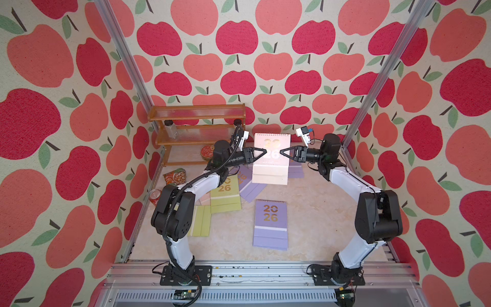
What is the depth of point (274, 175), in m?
0.791
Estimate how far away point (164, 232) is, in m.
0.506
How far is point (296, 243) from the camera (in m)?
0.838
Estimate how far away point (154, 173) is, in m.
1.139
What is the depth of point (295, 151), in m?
0.769
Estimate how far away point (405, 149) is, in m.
0.784
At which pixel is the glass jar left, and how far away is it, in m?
(171, 127), 0.984 m
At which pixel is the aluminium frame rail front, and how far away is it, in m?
(280, 285), 0.744 m
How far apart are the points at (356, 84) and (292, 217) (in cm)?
75.2
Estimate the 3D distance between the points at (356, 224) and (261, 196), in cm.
51.9
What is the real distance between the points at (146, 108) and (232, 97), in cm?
47.4
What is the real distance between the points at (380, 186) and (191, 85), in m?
1.092
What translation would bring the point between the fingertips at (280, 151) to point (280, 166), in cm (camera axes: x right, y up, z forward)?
0.2, -6.4, -0.3
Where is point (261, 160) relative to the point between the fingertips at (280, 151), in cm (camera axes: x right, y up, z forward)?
-7.9, -3.7, -0.5
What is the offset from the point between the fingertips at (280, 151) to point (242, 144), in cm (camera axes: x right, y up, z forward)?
-16.2, 2.7, -2.4
